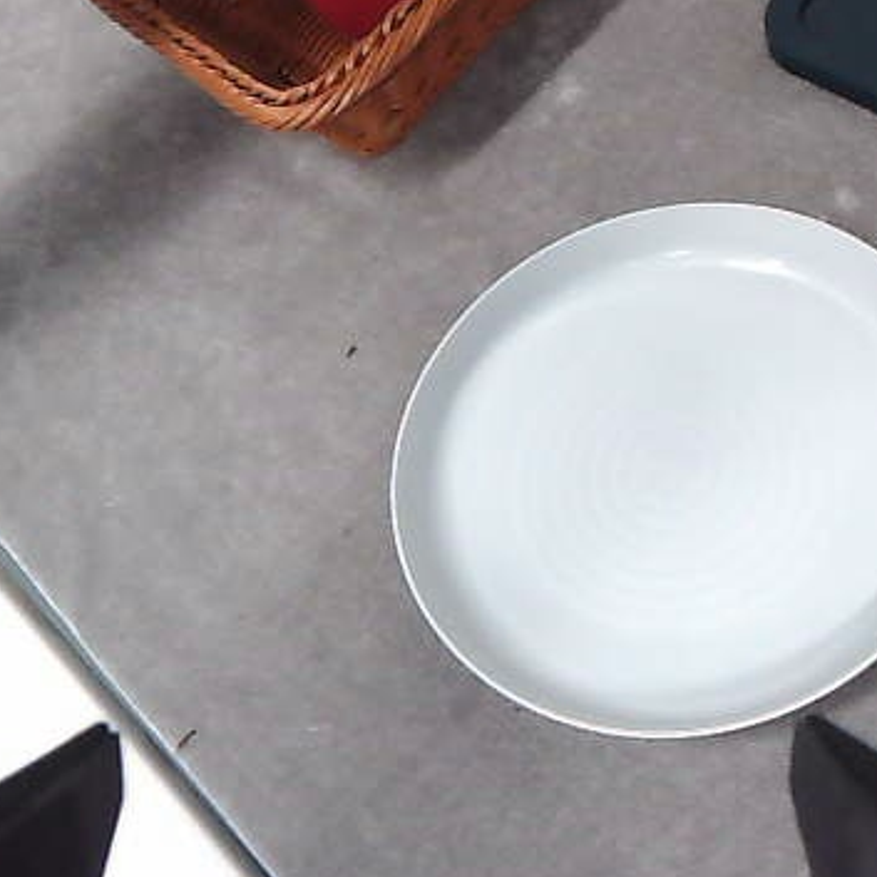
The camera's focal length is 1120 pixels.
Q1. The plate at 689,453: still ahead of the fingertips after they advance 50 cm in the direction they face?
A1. nope

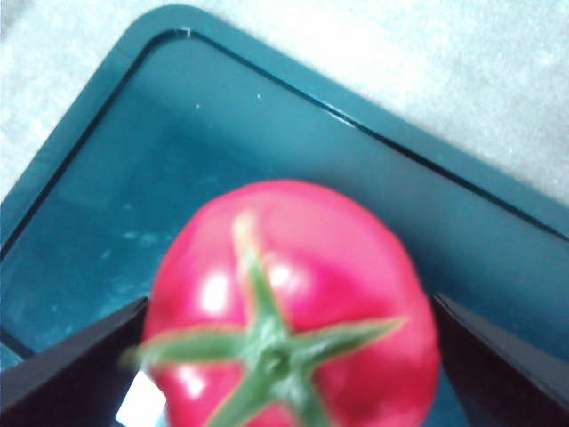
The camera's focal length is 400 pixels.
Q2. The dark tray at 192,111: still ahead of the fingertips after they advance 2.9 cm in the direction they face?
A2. yep

